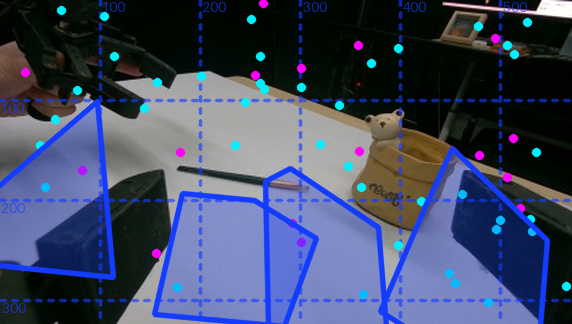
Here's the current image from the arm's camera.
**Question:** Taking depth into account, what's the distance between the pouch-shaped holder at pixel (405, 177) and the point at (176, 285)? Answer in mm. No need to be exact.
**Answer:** about 206 mm

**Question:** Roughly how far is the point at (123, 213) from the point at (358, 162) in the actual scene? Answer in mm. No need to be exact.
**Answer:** about 357 mm

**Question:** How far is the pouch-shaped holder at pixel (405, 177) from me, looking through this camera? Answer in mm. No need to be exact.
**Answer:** about 261 mm

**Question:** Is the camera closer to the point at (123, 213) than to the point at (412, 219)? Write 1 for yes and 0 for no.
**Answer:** 1

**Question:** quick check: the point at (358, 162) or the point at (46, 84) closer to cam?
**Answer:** the point at (46, 84)

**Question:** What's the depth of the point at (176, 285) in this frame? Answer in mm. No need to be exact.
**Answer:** about 208 mm

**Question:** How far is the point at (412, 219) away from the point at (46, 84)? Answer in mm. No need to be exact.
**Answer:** about 330 mm

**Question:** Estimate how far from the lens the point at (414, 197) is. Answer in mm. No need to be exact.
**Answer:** about 266 mm

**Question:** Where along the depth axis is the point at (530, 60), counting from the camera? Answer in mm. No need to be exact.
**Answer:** about 796 mm

